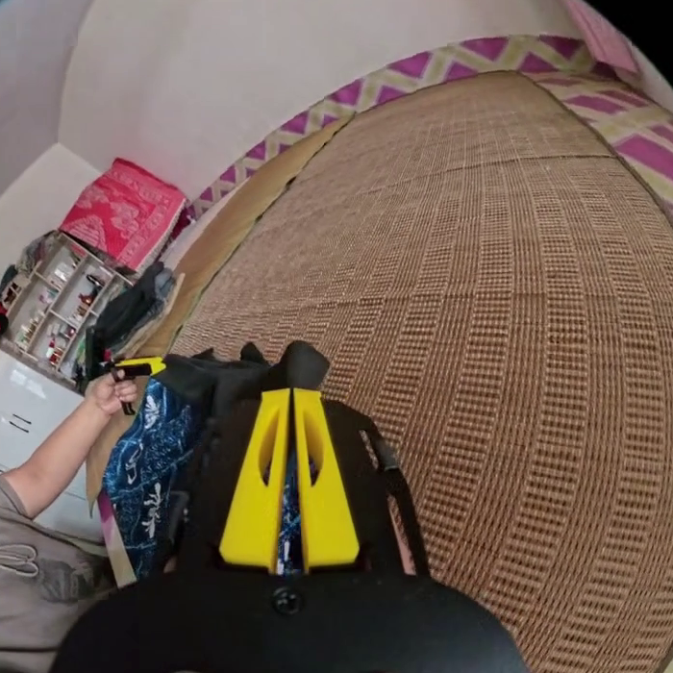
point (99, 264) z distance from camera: 192.2 cm
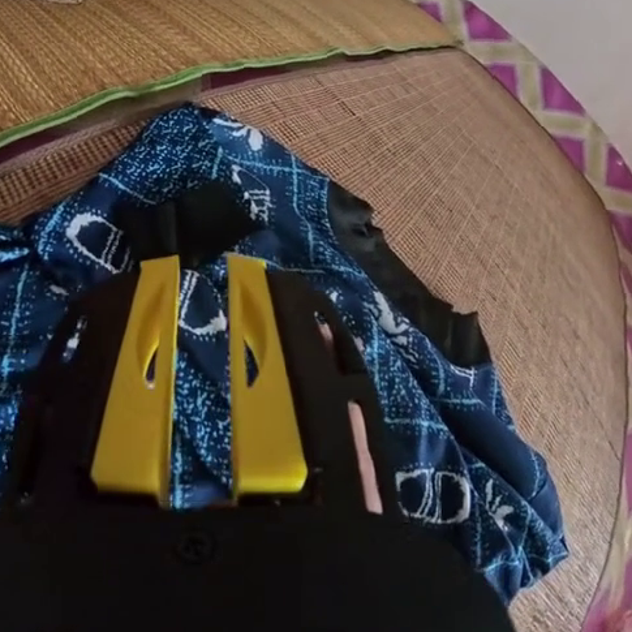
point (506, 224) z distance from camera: 59.5 cm
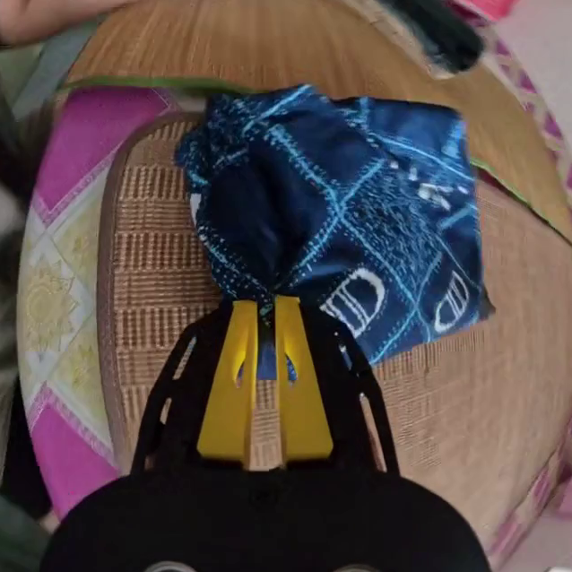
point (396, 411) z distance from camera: 23.4 cm
